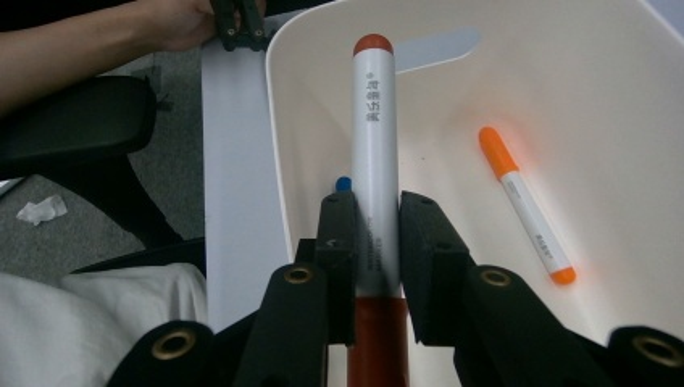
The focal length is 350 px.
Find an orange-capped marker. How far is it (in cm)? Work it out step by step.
Location: (523, 203)
Edge pixels: (483, 128), (568, 285)
Span in the image = √((568 − 483)² + (285 − 128)²) = 179 px
Real span ≈ 13.4 cm
Depth = focal length × real span / span in the image = 350 × 13.4 / 179 = 26.2 cm
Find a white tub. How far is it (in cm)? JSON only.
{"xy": [599, 121], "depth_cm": 20.5}
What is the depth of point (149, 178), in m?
1.143
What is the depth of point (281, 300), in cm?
6.3
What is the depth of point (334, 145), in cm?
27.3
